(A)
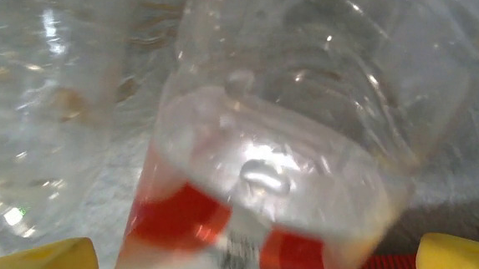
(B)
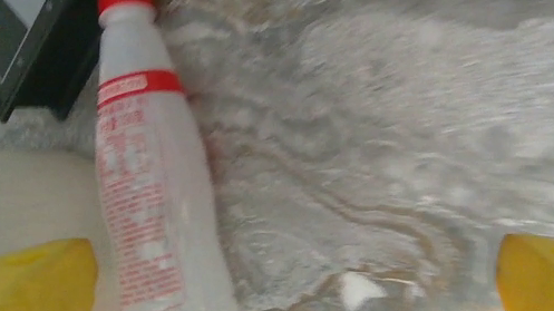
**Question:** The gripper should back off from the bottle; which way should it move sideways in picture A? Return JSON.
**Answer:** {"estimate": "left"}

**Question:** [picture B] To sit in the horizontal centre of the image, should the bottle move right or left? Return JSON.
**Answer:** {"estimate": "right"}

